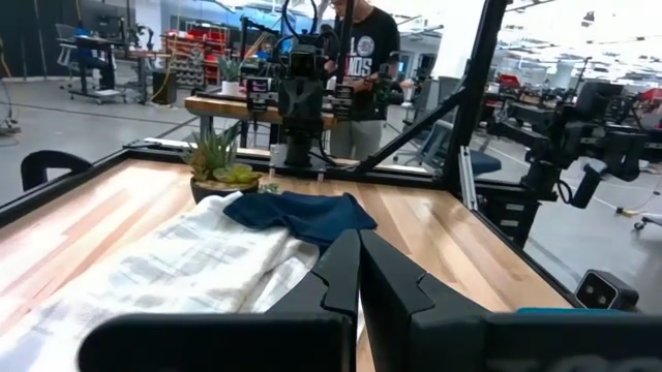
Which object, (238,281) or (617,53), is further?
(617,53)

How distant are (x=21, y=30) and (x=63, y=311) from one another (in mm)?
5965

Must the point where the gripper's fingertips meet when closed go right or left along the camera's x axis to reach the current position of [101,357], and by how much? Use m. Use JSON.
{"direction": "left", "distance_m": 0.035}

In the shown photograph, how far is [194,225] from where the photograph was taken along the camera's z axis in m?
0.435

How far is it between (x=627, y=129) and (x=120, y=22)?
5806 mm

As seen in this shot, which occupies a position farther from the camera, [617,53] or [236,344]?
[617,53]

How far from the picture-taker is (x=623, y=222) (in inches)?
135.59

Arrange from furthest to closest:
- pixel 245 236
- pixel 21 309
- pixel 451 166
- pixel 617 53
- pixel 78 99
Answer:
pixel 78 99, pixel 617 53, pixel 451 166, pixel 245 236, pixel 21 309

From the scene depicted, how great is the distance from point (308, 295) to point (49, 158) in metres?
0.691

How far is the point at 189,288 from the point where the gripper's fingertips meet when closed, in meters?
0.283

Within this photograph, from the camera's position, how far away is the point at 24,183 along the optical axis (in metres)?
0.566

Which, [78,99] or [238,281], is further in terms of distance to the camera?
[78,99]

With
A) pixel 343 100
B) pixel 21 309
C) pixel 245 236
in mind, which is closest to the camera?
pixel 21 309

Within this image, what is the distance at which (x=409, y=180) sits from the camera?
31.50 inches

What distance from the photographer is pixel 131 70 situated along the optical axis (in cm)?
527.5

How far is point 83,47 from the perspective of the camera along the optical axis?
4643 millimetres

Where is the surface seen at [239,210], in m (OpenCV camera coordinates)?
(-0.127, 0.029, 0.456)

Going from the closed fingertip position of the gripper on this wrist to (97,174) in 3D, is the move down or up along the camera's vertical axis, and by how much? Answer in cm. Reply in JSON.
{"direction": "up", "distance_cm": 4.7}

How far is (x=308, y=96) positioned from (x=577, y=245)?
10.159 ft

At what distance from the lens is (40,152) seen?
0.555m

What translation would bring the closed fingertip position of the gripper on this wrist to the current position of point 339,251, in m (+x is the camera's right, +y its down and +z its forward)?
(-0.008, -0.003, -0.023)

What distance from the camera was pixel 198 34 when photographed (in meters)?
4.798

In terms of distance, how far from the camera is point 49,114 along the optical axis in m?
4.159

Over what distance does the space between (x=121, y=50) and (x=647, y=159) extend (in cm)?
594.4

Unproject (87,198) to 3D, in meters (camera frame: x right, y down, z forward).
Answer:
(-0.388, 0.016, 0.523)

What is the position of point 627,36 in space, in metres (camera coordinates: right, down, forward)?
(3.290, -1.704, 3.710)

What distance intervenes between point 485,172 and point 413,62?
91.69 inches
